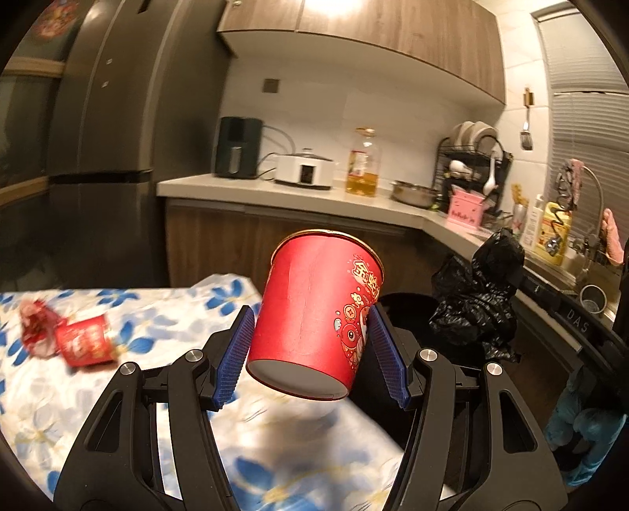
Tell me the distance from the viewpoint to the oil bottle. Not visible? Then just say 'N/A'.
Answer: It's roughly 41.3 in from the lens.
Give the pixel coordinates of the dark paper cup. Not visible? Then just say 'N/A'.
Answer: N/A
Can you tell me which is farther away, the kitchen counter at pixel (275, 193) or the point at (411, 92)? Not visible? Then just say 'N/A'.
Answer: I'd go with the point at (411, 92).
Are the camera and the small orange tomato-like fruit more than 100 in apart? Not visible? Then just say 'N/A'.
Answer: N/A
Locate a red paper cup and estimate the distance from the camera (inches). Not visible? Then just say 'N/A'.
Answer: (314, 310), 4.1 in
How far is the blue-flowered cloth at pixel (165, 315) from where the picture was taken? Not visible? Then just say 'N/A'.
Answer: It's about 13.4 in away.
I want to know how far the point at (424, 322) is from the camera.
Answer: 15.5 in.
Estimate the true distance between the point at (285, 276) and the point at (324, 191).
Answer: They're about 37.4 in apart.
